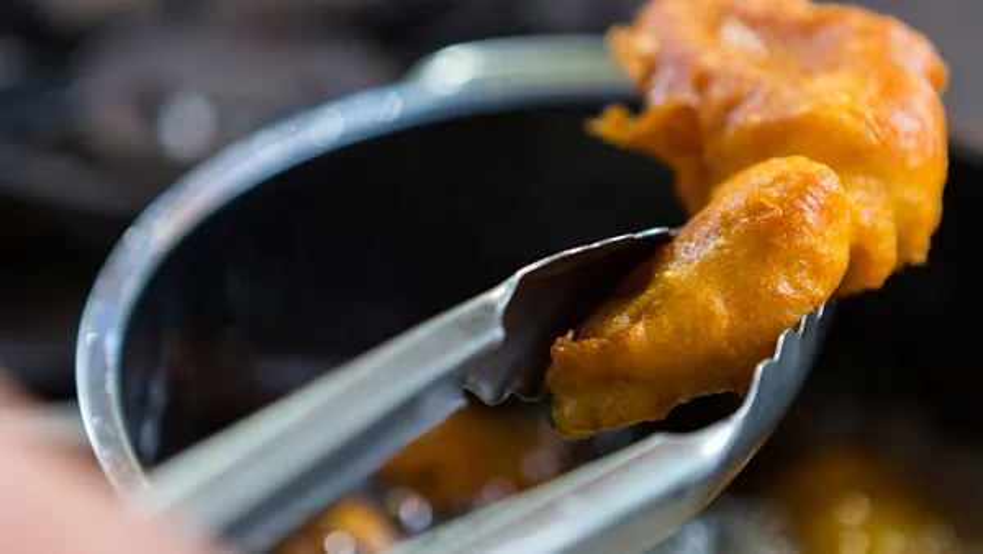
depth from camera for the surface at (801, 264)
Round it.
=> 0.28 m
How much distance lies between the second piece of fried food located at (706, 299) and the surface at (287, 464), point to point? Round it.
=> 0.08 m
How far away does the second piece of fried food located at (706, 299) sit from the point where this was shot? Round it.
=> 0.28 m
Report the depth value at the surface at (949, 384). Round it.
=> 0.39 m
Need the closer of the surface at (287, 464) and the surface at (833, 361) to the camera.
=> the surface at (287, 464)
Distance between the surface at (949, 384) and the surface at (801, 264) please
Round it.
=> 0.13 m
